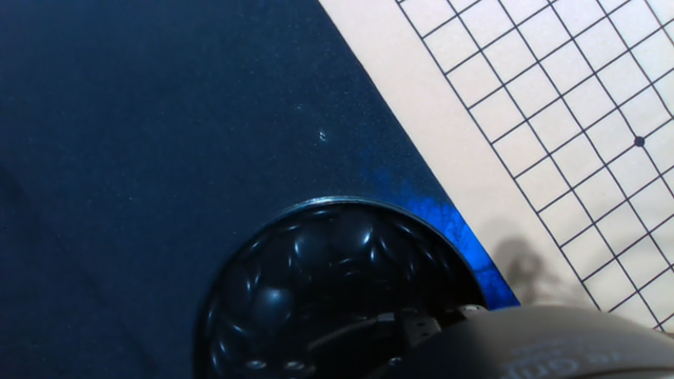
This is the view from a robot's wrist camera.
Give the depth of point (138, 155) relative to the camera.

about 9.7 in

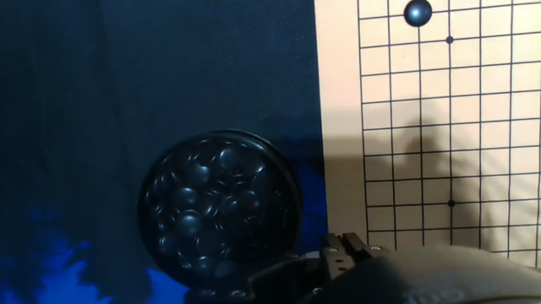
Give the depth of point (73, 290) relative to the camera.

about 14.8 in

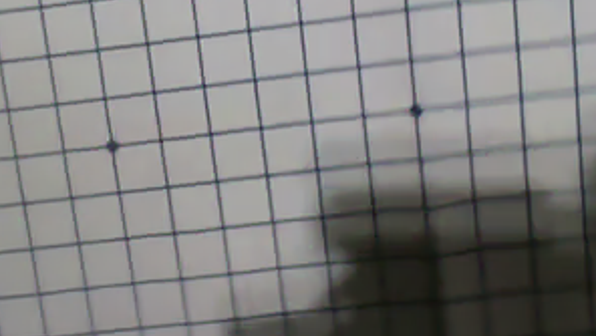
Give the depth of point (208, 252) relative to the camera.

about 16.9 in

